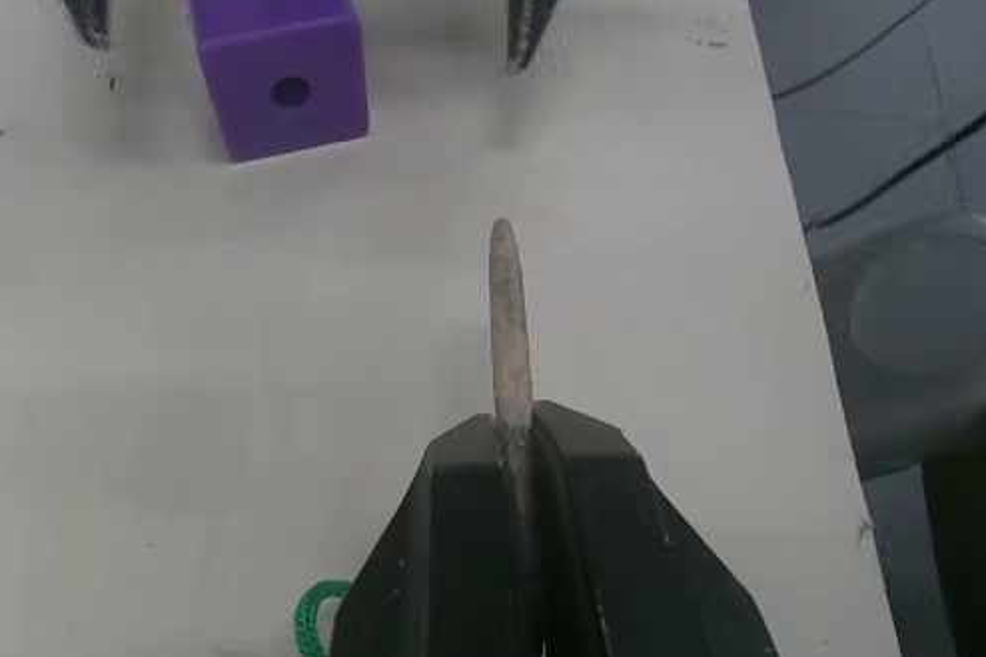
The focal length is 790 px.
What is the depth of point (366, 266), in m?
0.14
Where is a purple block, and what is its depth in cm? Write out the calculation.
Pixel: (270, 4)
Opposite edges: (201, 57), (357, 26)
Span in pixels = √((357 - 201)² + (57 - 26)²) = 159 px
Real span ≈ 2.7 cm
Distance from the camera = focal length · real span / span in pixels = 790 · 2.7 / 159 = 13.4 cm
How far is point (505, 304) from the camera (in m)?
0.11
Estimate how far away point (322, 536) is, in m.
0.12
